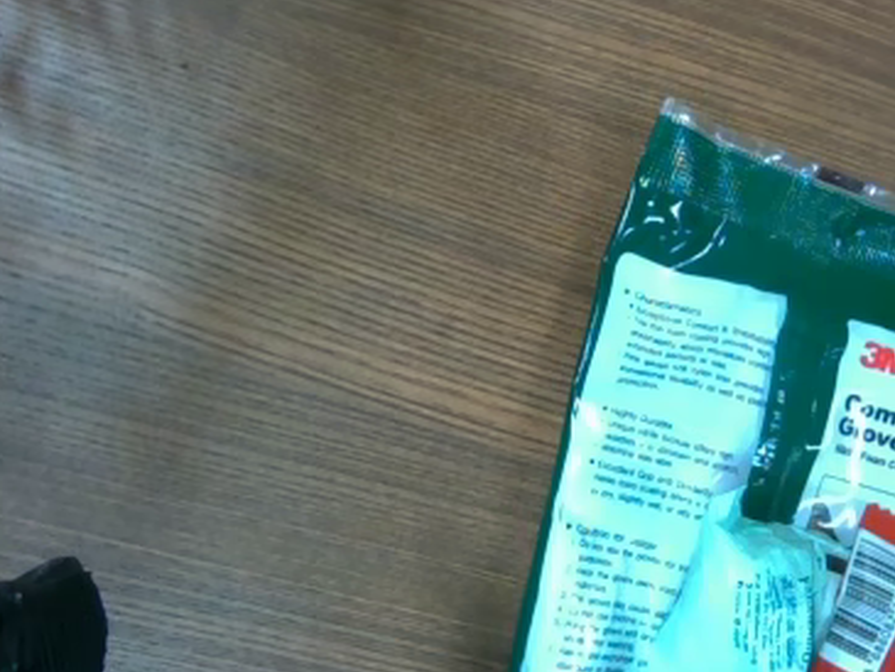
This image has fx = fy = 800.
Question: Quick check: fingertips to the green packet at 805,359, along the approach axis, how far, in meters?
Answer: 0.131 m

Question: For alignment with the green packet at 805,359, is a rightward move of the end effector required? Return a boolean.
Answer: true

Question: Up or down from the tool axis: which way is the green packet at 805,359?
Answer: down

